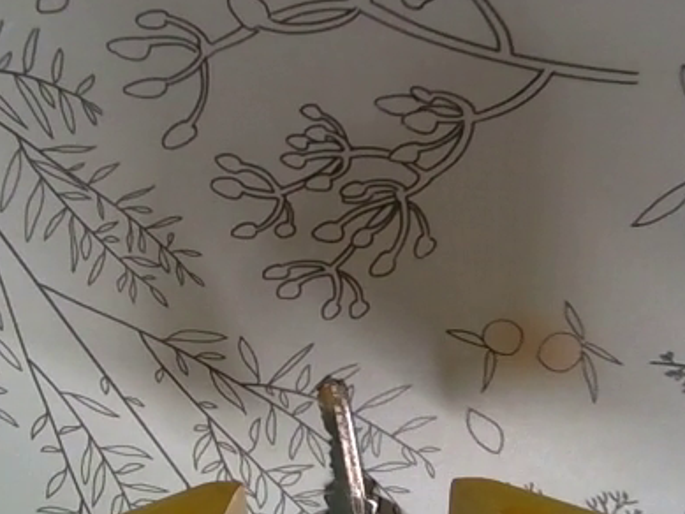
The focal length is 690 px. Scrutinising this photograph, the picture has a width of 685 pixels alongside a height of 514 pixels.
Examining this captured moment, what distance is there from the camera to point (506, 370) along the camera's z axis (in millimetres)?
105

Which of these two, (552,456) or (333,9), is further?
(552,456)

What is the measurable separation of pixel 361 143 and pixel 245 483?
0.060m

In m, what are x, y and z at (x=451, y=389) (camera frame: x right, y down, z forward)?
(0.017, 0.021, 0.107)

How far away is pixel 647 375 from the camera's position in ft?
0.343

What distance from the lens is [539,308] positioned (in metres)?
0.102

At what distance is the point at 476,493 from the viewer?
0.272ft

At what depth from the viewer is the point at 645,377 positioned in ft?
0.344

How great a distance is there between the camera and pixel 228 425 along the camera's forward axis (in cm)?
11.1

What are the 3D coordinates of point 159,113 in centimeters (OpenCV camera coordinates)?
(-2.5, -2.0, 9.5)

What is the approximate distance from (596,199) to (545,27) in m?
0.025

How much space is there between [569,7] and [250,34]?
41 mm

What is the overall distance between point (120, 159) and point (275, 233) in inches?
0.96

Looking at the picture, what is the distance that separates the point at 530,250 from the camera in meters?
0.099

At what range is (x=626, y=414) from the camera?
0.107 metres

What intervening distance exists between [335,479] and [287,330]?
2.8 cm

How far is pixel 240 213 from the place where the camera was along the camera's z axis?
9.9 cm

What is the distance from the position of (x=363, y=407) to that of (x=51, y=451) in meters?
0.053

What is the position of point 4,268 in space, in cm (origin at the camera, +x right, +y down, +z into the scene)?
(-5.2, 0.2, 10.4)
